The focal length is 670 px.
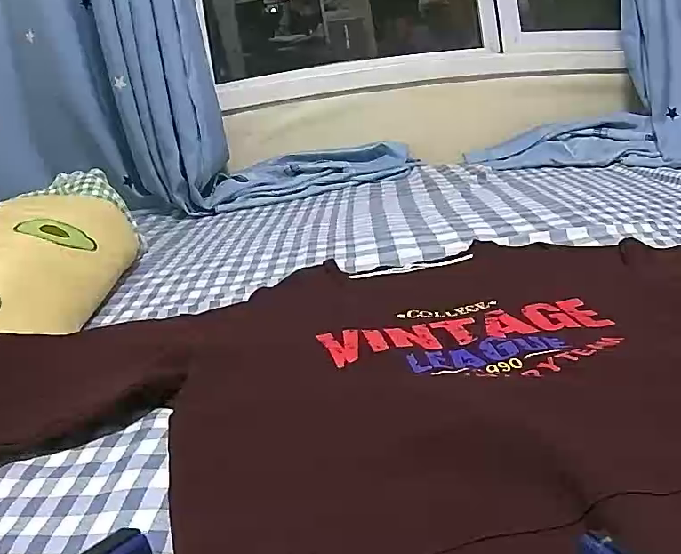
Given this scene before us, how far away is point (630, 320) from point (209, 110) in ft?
4.30

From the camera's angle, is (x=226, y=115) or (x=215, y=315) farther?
(x=226, y=115)

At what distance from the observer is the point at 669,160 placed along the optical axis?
1408 mm

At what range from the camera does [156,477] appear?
407mm

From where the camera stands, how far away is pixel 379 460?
379mm

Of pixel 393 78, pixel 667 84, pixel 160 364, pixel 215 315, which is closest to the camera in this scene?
pixel 160 364

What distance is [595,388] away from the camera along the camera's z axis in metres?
0.43

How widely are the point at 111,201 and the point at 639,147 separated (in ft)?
3.96

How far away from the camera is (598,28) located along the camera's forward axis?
1.75 metres

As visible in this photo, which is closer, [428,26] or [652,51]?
[652,51]

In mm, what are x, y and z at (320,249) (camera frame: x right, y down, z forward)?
(-31, -43, 1035)

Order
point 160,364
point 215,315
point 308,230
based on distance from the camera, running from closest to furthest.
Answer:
point 160,364 < point 215,315 < point 308,230

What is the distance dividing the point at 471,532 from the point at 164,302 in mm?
684

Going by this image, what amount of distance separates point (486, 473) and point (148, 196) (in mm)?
1488

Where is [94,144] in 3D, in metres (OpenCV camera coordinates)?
(-0.652, -0.367, 1.658)

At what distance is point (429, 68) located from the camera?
1.74 m

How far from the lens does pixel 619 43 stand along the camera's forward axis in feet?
5.63

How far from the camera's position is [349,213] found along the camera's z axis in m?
1.30

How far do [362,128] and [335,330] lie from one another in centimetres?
124.0

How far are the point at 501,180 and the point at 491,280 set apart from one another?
2.510 ft

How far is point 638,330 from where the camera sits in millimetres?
530

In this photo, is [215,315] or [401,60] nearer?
[215,315]

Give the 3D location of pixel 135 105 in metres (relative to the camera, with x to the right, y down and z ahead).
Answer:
(-0.507, -0.437, 1.556)
